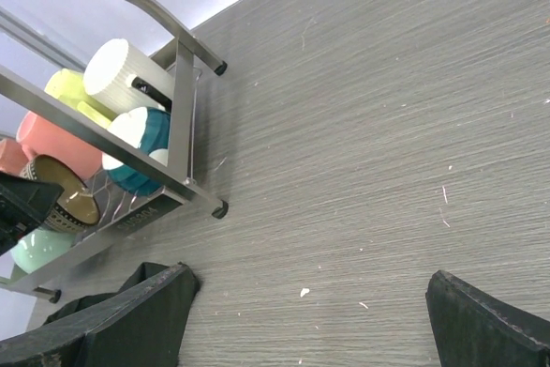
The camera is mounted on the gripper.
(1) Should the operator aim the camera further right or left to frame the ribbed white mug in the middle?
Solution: left
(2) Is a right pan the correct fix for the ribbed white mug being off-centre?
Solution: no
